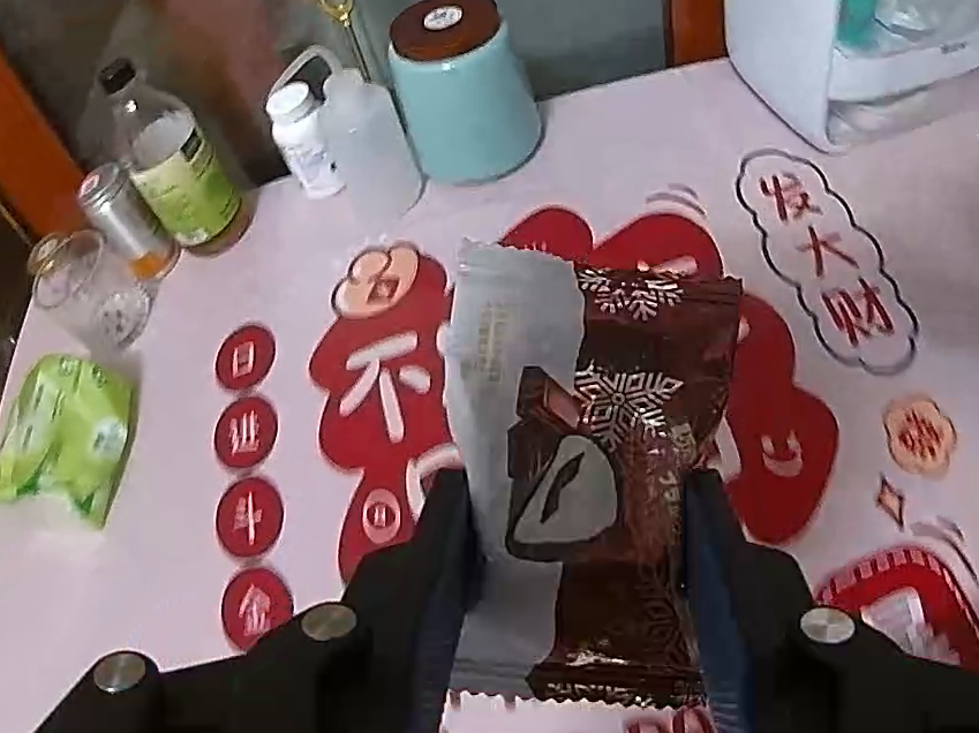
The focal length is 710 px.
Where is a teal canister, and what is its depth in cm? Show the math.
Pixel: (471, 115)
Edge pixels: (402, 109), (522, 66)
Apparent span = sqrt((522 - 402)^2 + (109 - 66)^2) = 127 px
True span ≈ 9.7 cm
Depth = focal length * true span / apparent span = 710 * 9.7 / 127 = 54.2 cm
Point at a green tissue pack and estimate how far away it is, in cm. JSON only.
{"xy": [67, 417], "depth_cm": 44.3}
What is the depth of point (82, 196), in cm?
48.9
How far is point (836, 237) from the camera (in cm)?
49.9
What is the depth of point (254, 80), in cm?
57.3
